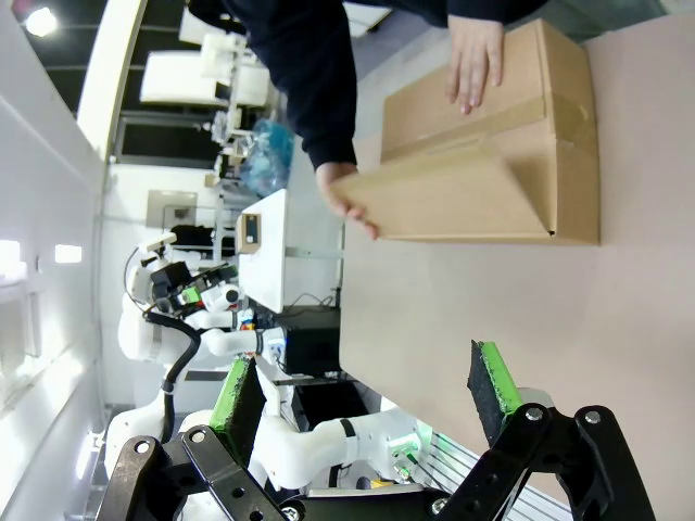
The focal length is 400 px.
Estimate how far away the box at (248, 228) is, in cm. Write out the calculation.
Physical span ~ 20.7 cm
Edge pixels: (248, 214), (248, 253)
Apparent span = 253 - 214 = 39 px
Depth = focal length * physical span / apparent span = 400 * 20.7 / 39 = 212.3 cm
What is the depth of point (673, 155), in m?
0.300
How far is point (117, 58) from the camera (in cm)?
360.0
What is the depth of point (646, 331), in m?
0.333
